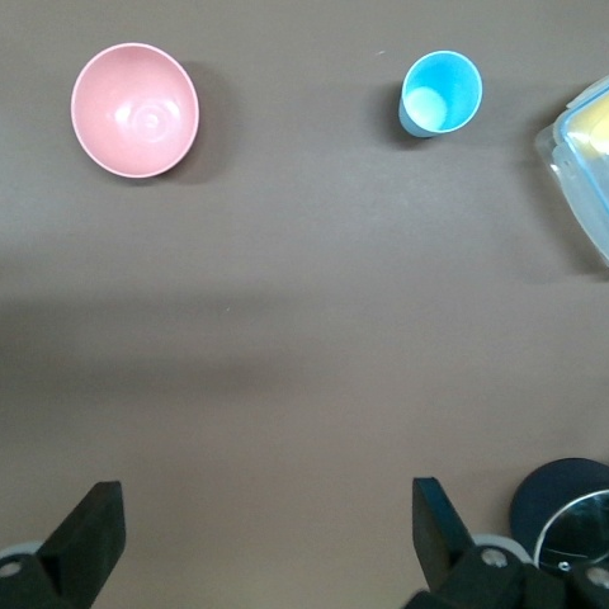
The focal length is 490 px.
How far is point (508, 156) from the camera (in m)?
0.558
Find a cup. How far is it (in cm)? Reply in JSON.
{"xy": [442, 91], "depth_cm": 53.6}
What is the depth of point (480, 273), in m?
0.578
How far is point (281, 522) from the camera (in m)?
0.633
